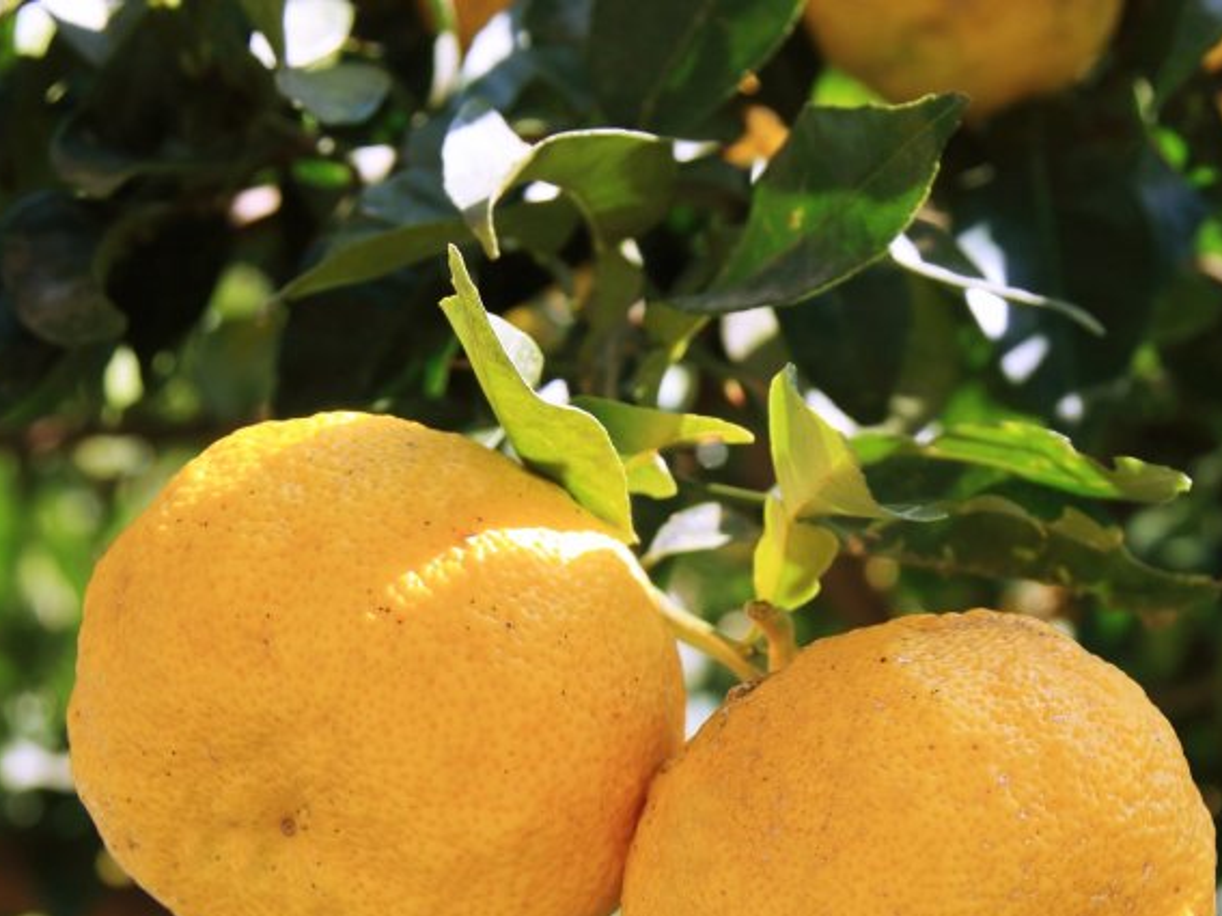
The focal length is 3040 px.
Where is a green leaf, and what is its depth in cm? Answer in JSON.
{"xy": [1037, 552], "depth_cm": 44.1}
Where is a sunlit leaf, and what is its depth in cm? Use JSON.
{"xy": [539, 417], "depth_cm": 39.0}
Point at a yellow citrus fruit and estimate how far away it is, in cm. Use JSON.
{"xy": [371, 708], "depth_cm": 37.6}
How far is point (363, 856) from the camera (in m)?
0.384
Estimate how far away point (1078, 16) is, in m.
0.499
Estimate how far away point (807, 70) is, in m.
0.515
